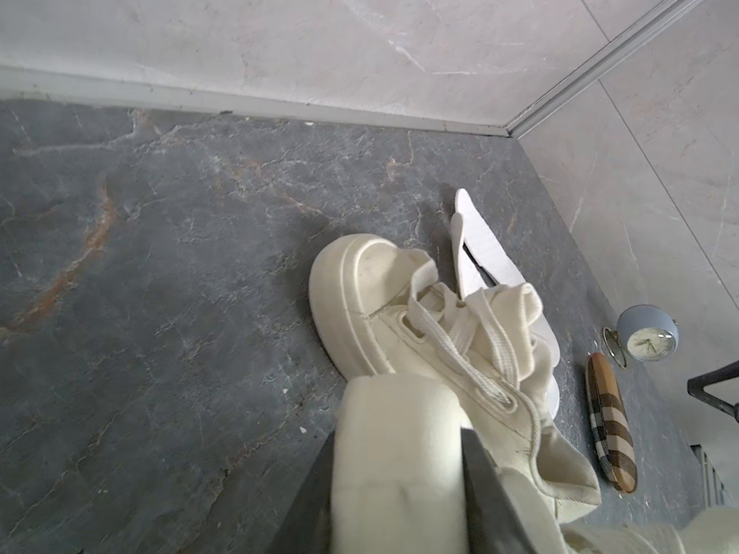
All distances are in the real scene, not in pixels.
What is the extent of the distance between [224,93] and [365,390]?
295 mm

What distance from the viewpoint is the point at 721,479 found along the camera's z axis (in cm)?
73.3

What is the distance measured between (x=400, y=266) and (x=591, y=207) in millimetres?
688

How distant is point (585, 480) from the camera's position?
25.9 centimetres

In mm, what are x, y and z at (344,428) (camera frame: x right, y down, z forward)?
(-5, 29, 82)

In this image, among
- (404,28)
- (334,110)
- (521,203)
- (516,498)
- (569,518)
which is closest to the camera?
(516,498)

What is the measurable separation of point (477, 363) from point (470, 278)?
0.628 feet

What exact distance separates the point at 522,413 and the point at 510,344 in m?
0.038

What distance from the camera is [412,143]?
46.1 cm

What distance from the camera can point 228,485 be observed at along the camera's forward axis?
0.676 feet

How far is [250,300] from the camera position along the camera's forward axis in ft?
0.819

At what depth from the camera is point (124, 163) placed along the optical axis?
23.1cm

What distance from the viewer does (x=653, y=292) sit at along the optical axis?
730 mm

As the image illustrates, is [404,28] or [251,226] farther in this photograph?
[404,28]

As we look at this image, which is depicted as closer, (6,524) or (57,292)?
(6,524)

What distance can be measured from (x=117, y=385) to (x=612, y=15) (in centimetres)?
76.3

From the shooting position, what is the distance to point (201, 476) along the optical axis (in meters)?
0.200

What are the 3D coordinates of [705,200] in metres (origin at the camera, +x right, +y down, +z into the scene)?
(0.626, -0.133, 0.637)

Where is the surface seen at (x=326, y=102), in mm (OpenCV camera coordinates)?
(-44, -173, 388)

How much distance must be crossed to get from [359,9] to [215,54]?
0.399 ft

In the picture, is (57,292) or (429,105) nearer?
(57,292)

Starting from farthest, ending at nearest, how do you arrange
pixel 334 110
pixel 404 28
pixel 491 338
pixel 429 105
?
pixel 429 105 → pixel 334 110 → pixel 404 28 → pixel 491 338

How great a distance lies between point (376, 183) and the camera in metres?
0.382
